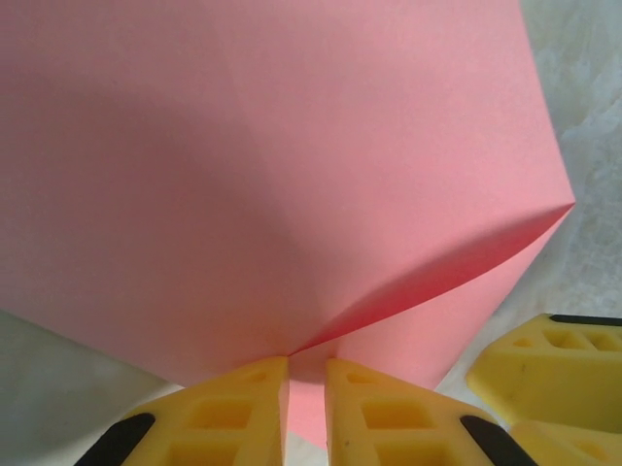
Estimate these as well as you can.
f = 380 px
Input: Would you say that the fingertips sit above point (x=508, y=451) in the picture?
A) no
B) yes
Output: B)
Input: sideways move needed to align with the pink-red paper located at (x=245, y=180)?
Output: 15 mm left
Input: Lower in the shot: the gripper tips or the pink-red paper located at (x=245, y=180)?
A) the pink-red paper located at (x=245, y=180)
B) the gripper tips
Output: B)
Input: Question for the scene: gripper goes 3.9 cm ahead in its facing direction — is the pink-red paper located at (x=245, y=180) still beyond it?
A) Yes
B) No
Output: B)
